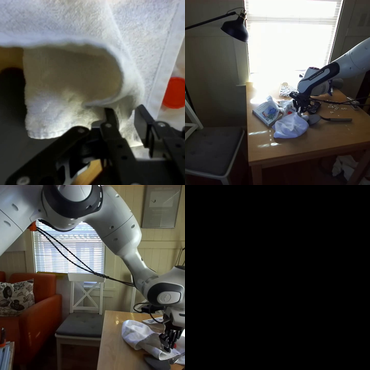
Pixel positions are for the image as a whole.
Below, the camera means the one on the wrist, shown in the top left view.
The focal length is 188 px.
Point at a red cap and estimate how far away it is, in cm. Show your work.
Location: (177, 92)
Endpoints: (174, 108), (183, 78)
Apparent span = √((183 − 174)² + (108 − 78)²) = 31 px
Physical span ≈ 3.1 cm
Depth = focal length × physical span / apparent span = 188 × 3.1 / 31 = 18.8 cm
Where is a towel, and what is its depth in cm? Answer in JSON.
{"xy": [80, 25], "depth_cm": 13.5}
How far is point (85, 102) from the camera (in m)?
0.16
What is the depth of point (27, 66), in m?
0.16
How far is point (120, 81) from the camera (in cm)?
14.0
